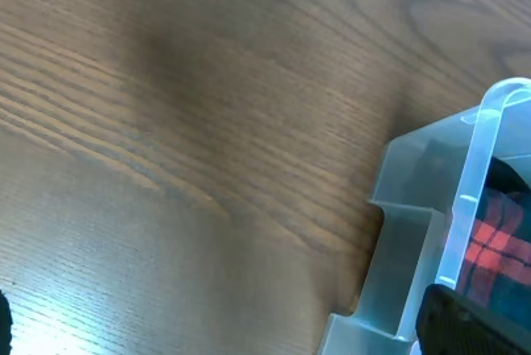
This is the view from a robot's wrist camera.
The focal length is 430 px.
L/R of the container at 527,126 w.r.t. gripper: Right.
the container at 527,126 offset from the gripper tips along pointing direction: 21.0 centimeters.
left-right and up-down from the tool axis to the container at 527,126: Right: 23.0 centimeters, down: 4.0 centimeters.
